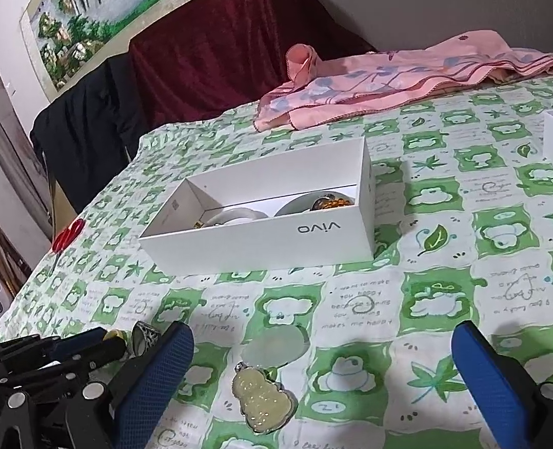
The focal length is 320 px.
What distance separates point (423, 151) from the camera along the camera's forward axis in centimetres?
27.1

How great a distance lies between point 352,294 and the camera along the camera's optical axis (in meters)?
0.18

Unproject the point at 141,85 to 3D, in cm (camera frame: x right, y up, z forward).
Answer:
(-36.0, 35.8, 71.2)

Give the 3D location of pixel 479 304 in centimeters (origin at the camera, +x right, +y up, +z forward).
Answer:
(10.6, -4.2, 13.7)

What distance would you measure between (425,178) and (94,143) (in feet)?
3.37

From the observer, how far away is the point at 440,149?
261 mm

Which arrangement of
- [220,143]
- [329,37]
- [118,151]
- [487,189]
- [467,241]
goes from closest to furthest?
[467,241]
[487,189]
[220,143]
[329,37]
[118,151]

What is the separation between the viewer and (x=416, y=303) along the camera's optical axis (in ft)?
0.51

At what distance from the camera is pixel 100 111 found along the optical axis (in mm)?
868

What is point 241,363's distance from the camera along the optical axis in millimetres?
172

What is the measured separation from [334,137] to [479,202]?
20.5 cm

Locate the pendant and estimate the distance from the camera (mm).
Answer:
(263, 399), 148 mm

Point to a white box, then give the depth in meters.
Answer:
(263, 240), 0.210 meters

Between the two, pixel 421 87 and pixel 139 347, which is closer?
pixel 139 347

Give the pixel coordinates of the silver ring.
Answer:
(143, 338)

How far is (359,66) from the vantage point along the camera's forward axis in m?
0.61

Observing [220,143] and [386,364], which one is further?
[220,143]

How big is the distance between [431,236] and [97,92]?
1.04m

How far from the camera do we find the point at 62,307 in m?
0.31

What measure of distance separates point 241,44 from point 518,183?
579mm
